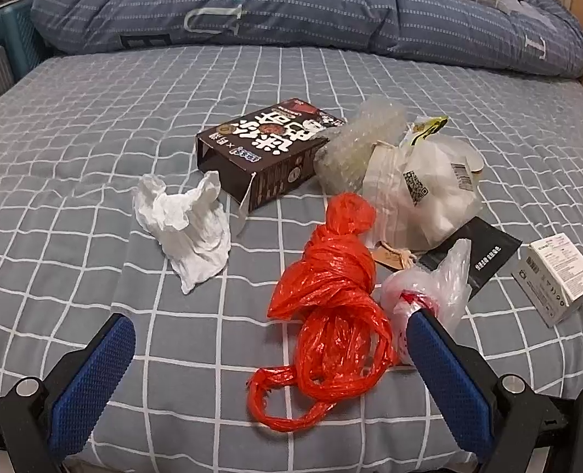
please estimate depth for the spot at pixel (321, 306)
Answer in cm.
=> 21.2 cm
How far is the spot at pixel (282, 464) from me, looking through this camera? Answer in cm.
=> 18.5 cm
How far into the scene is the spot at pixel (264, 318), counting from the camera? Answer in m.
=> 0.237 m
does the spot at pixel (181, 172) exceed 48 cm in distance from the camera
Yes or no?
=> No
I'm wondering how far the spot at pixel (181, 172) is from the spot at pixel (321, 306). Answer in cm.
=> 22.8 cm
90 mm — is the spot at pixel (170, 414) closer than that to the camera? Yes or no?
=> No
